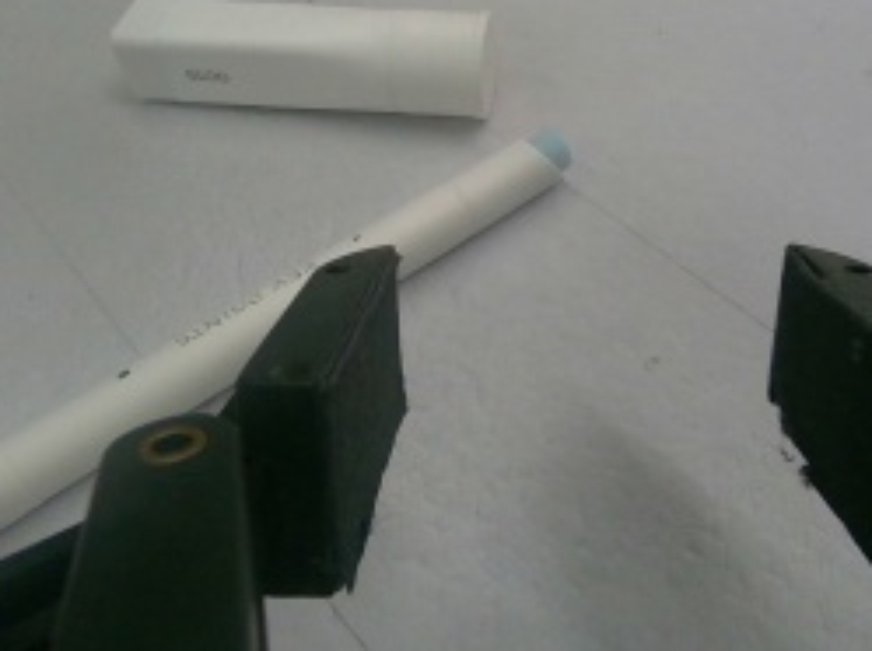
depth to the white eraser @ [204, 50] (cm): 17
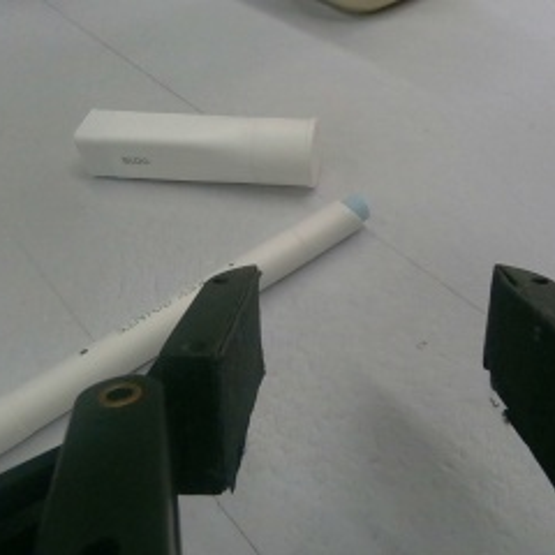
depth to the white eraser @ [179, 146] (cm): 18
